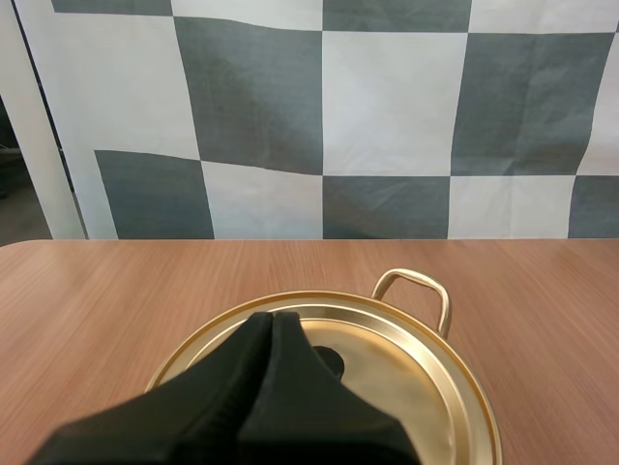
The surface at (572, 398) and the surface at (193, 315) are 0.31 m apart.
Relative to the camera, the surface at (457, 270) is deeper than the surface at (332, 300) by 0.16 m.
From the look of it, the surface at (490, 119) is 0.44 m from the camera.
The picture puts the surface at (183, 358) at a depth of 0.20 m.
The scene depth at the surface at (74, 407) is 0.26 m.
